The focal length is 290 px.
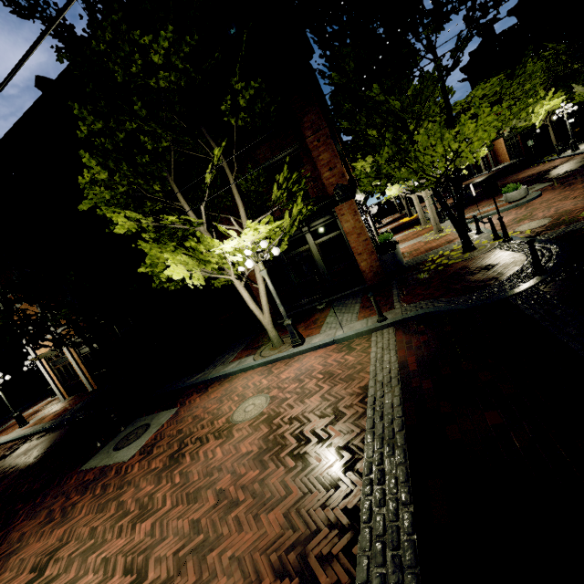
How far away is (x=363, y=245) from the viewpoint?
11.8m

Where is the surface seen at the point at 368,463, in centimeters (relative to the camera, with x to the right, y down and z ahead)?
(105, 235, 401)

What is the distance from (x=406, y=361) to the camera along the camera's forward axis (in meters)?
5.91

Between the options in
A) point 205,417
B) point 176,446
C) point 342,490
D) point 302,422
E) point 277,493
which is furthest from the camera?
point 205,417

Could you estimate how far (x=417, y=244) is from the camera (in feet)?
52.4

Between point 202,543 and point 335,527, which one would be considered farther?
point 202,543

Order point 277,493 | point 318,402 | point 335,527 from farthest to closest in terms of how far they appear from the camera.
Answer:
point 318,402
point 277,493
point 335,527

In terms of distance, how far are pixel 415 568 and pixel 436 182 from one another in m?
10.3

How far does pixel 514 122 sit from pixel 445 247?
191 inches

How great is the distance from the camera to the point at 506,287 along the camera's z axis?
271 inches

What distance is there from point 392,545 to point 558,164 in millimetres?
27709

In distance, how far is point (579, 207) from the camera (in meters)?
10.1

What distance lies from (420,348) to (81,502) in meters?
8.12

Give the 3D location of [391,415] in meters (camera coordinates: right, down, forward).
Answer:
(1.58, 1.98, 4.67)

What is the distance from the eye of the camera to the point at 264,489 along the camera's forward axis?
4414mm

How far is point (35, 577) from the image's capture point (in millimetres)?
4852

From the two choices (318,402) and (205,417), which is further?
(205,417)

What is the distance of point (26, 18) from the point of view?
6.48 m

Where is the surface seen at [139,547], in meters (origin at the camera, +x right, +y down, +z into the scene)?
(-2.32, 3.89, 4.43)

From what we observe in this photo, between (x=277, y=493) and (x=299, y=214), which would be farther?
(x=299, y=214)

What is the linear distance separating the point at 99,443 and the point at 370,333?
30.1 feet

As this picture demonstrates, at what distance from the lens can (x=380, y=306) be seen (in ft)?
30.6

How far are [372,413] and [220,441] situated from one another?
3.39m
